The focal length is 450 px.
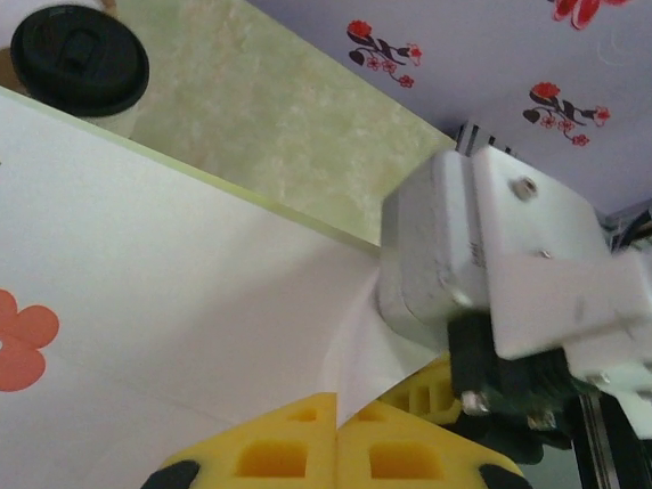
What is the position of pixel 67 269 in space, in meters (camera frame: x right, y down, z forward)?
(-0.068, 0.007, 0.119)

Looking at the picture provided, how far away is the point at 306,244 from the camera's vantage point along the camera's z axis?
123mm

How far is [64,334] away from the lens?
115 mm

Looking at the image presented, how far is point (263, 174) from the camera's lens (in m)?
0.481

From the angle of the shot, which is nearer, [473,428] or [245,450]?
[245,450]

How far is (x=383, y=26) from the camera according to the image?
1.839 ft

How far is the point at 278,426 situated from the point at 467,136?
2.019ft

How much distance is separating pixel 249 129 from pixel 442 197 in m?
0.427

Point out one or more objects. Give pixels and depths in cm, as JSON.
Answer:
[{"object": "white bag", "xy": [139, 317], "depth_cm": 11.8}, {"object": "takeout coffee", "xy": [81, 57], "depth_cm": 31.2}]

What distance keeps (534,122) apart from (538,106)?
0.089 feet

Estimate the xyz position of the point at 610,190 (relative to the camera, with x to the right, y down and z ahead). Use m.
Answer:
(0.420, -0.079, 0.651)

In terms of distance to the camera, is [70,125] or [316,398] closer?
[316,398]

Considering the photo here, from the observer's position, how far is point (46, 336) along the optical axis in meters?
0.114

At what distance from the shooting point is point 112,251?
12.1 centimetres

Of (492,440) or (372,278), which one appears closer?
(372,278)

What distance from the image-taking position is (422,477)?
0.230 feet

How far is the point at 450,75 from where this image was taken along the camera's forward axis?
0.585 meters

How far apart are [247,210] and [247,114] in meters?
0.398
